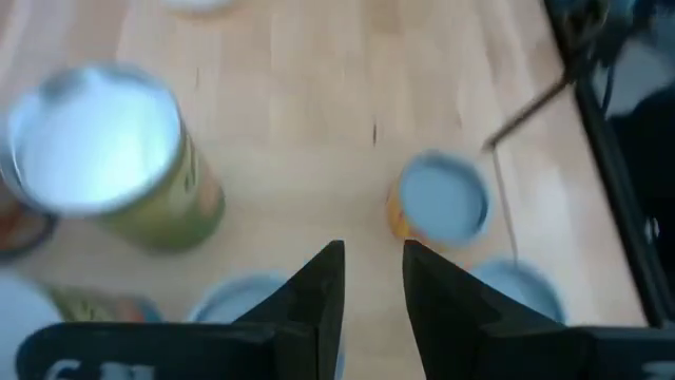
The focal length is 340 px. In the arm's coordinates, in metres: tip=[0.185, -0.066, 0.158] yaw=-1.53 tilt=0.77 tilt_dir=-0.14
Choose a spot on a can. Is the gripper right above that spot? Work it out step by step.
Can: at (107, 164)
Where the gripper would land: (317, 303)
Gap right in the image ≈ -0.100 m
Gap up in the image ≈ 0.039 m
Image right, in the arm's axes = (cos(yaw), sin(yaw)) = (cos(-1.53), sin(-1.53)) = (0.041, -0.999)
Image up, in the arm's axes = (-sin(yaw), cos(yaw)) = (0.999, 0.041)
Move = gap right * image right + gap up * image up = -0.100 * (0.041, -0.999) + 0.039 * (0.999, 0.041) = (0.035, 0.101) m
Goal = tip + move = (0.185, -0.066) + (0.035, 0.101) = (0.220, 0.035) m
Length of the move = sqrt(0.035^2 + 0.101^2) = 0.107 m
Lined up (within 0.02 m)? 0.107 >= 0.02, so no
